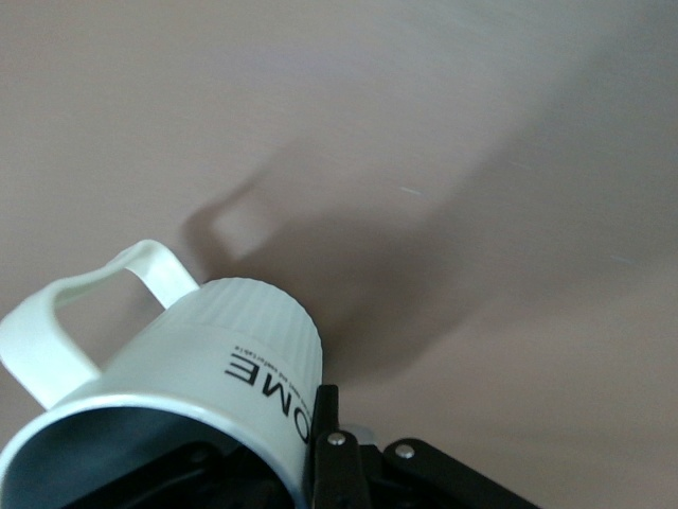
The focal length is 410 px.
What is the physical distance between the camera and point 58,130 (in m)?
0.175

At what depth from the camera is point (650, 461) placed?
0.650 ft

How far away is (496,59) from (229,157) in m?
0.113

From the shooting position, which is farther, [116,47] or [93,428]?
[116,47]

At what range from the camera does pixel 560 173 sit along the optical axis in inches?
6.51

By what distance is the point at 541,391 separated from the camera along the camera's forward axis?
7.57 inches

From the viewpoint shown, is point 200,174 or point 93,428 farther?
point 200,174

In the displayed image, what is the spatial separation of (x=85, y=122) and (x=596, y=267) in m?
0.228

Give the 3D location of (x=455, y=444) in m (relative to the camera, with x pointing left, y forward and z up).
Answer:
(-0.056, 0.203, -0.094)

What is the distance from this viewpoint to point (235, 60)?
0.163m

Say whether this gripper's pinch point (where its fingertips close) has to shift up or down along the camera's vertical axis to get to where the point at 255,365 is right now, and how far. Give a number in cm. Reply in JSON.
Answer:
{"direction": "up", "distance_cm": 2.7}

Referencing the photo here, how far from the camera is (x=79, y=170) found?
0.588 feet

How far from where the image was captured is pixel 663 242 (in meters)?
0.169

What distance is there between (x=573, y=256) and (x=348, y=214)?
0.098 m

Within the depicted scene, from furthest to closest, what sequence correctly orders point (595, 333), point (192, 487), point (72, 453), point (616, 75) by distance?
point (595, 333), point (616, 75), point (72, 453), point (192, 487)

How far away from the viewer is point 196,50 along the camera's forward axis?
0.533 feet

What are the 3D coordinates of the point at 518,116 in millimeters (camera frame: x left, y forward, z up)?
(-70, 161, 55)

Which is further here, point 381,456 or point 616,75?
point 616,75

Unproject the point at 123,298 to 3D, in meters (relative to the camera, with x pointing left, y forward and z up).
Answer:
(0.104, 0.194, -0.020)

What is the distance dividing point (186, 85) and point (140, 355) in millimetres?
111

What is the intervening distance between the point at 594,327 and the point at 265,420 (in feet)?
0.503

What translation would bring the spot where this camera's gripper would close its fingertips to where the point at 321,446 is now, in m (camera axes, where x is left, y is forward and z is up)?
(-0.005, -0.050, 0.007)

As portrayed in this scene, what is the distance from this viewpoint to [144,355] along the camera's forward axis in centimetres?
11.5

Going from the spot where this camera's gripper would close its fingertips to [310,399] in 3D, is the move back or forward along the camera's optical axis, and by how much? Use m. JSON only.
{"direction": "back", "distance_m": 0.027}

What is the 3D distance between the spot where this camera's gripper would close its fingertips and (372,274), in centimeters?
6.0

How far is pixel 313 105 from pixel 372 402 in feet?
0.457

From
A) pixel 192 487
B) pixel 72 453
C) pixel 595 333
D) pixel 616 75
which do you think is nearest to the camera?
pixel 192 487
